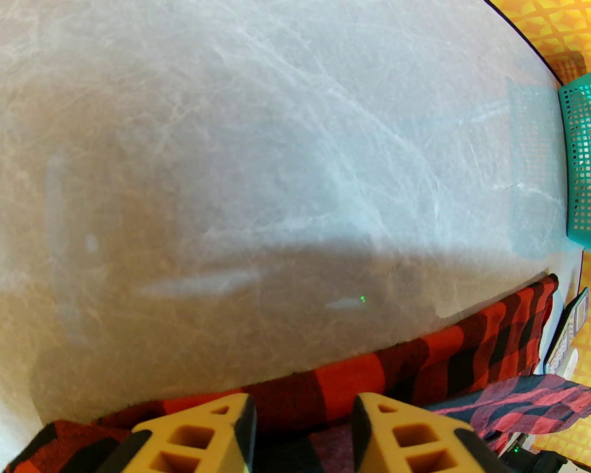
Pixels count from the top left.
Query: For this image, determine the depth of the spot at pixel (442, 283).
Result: About 18.7 centimetres from the camera.
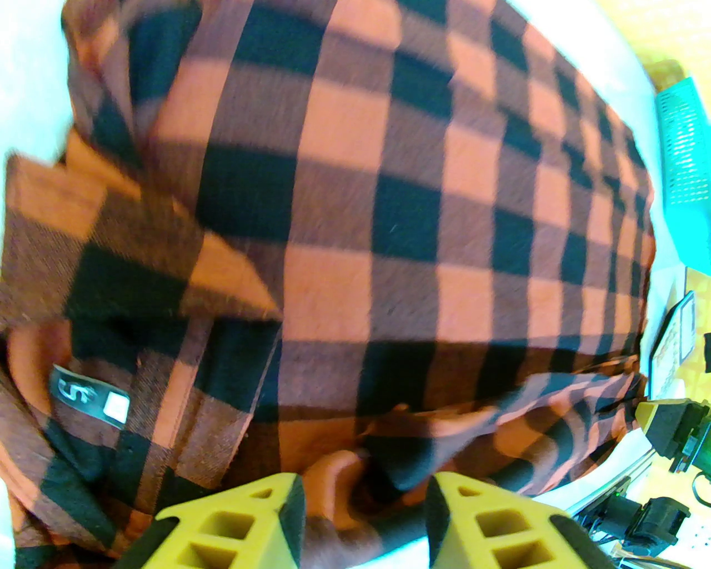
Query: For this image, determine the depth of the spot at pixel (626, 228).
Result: About 29.7 centimetres from the camera.
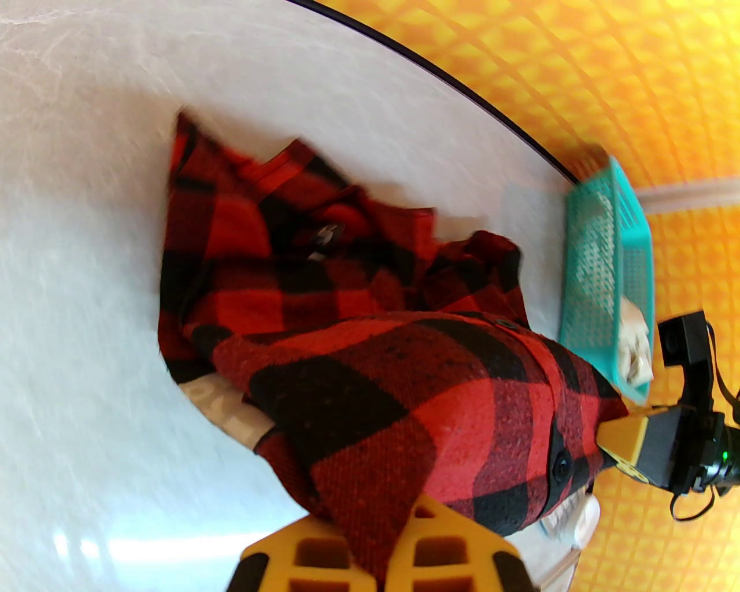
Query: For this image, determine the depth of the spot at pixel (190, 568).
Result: About 19.7 centimetres from the camera.
